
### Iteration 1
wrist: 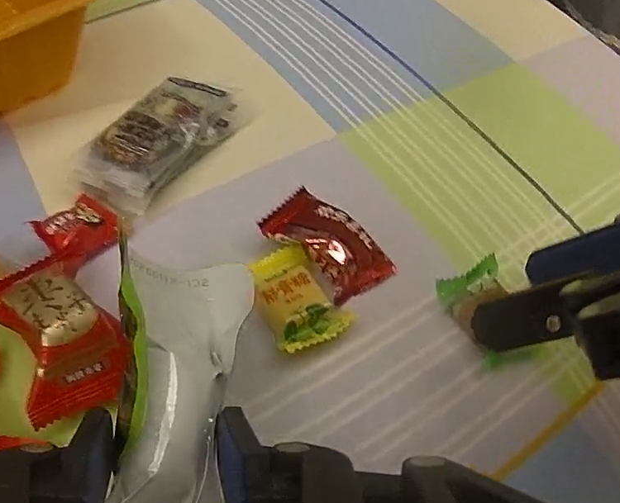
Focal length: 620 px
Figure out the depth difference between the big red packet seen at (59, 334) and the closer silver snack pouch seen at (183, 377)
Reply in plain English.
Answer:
Relative to the silver snack pouch seen at (183, 377), the big red packet seen at (59, 334) is further back by 46 millimetres.

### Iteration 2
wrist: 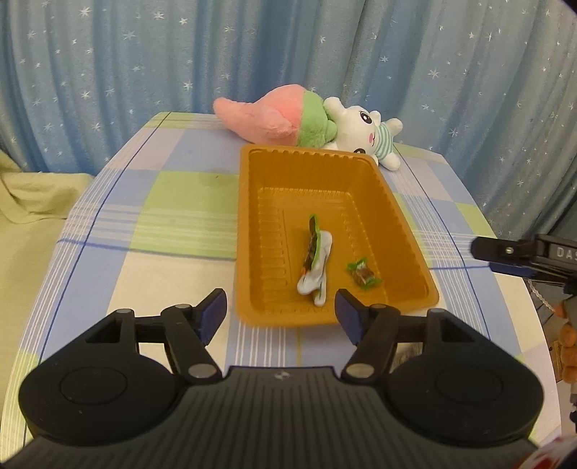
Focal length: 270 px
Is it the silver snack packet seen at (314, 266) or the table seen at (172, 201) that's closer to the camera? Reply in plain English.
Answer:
Between the silver snack packet seen at (314, 266) and the table seen at (172, 201), the one closer to the camera is the silver snack packet.
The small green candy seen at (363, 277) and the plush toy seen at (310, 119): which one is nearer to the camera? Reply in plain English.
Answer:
Looking at the small green candy seen at (363, 277) and the plush toy seen at (310, 119), the camera sits closer to the small green candy.
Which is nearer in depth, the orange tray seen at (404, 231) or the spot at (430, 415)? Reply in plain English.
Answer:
Between the spot at (430, 415) and the orange tray seen at (404, 231), the nearer to the camera turns out to be the spot at (430, 415).

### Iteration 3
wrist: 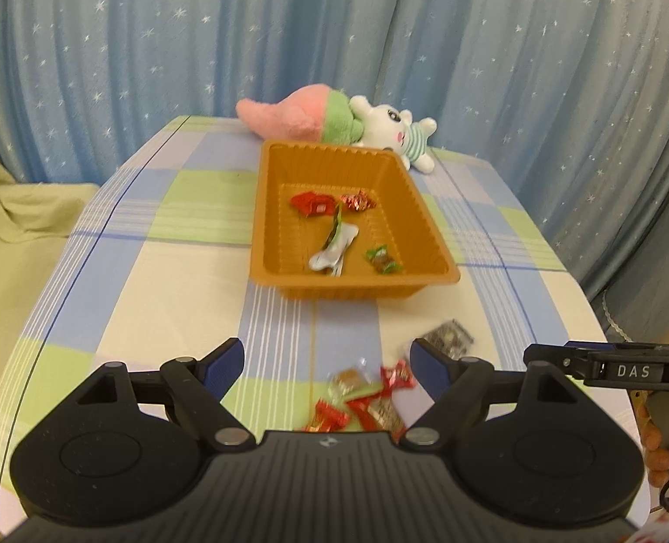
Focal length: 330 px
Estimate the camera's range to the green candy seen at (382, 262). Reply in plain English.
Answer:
The scene depth at the green candy seen at (382, 262) is 399 millimetres.
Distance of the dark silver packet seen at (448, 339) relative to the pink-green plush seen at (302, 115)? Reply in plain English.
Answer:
Measured point to point, the pink-green plush seen at (302, 115) and the dark silver packet seen at (448, 339) are 396 millimetres apart.
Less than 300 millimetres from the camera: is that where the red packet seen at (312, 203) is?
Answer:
No

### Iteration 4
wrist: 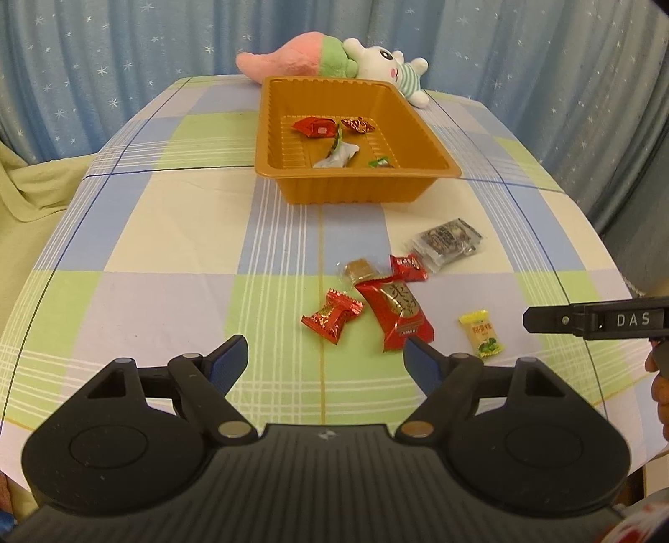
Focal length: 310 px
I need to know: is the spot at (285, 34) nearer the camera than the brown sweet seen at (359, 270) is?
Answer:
No

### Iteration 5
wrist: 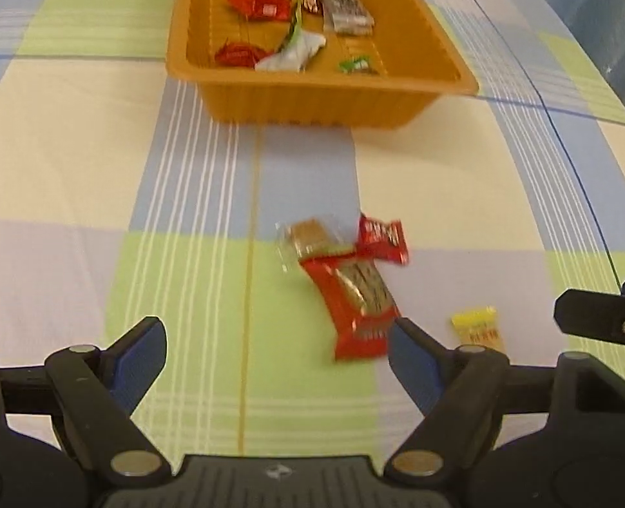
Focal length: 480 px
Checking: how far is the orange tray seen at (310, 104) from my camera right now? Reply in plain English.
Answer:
In camera coordinates, the orange tray seen at (310, 104) has a depth of 323 millimetres.
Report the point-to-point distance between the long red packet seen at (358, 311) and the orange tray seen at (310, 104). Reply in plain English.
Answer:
From the long red packet seen at (358, 311) to the orange tray seen at (310, 104) it is 154 millimetres.
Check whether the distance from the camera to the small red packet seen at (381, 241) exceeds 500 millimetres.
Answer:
No
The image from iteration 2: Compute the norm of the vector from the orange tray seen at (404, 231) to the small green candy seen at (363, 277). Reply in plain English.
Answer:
The estimated distance from the small green candy seen at (363, 277) to the orange tray seen at (404, 231) is 78 millimetres.
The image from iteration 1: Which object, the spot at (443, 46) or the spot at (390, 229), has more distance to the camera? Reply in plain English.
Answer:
Of the spot at (443, 46) and the spot at (390, 229), the one with the larger depth is the spot at (443, 46).
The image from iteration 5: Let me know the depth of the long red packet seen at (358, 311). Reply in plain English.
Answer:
The scene depth at the long red packet seen at (358, 311) is 249 millimetres.
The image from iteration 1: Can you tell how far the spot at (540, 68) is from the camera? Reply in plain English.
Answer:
The range from the camera to the spot at (540, 68) is 370 millimetres.
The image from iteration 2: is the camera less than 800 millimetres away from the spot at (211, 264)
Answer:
Yes
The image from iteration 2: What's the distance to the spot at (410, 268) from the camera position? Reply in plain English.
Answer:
The spot at (410, 268) is at a depth of 296 millimetres.
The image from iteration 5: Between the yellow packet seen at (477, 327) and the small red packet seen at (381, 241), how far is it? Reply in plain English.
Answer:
The estimated distance from the yellow packet seen at (477, 327) to the small red packet seen at (381, 241) is 80 millimetres.
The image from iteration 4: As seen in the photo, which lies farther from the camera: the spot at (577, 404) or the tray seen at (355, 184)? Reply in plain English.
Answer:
Measured from the camera, the farther of the spot at (577, 404) and the tray seen at (355, 184) is the tray seen at (355, 184).
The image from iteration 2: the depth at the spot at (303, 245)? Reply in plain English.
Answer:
The z-distance from the camera to the spot at (303, 245) is 361 millimetres.
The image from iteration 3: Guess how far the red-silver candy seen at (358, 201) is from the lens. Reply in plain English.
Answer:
Measured from the camera, the red-silver candy seen at (358, 201) is 467 millimetres away.
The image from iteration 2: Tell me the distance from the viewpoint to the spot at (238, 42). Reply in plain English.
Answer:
The spot at (238, 42) has a depth from the camera of 540 millimetres.
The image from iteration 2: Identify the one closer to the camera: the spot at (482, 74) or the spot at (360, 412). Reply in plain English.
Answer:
Of the spot at (482, 74) and the spot at (360, 412), nearest the camera position is the spot at (360, 412).
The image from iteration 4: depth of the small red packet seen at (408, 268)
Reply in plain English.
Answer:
The depth of the small red packet seen at (408, 268) is 277 millimetres.
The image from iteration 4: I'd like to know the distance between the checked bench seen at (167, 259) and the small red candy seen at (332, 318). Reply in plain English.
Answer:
From the checked bench seen at (167, 259) to the small red candy seen at (332, 318) it is 172 millimetres.
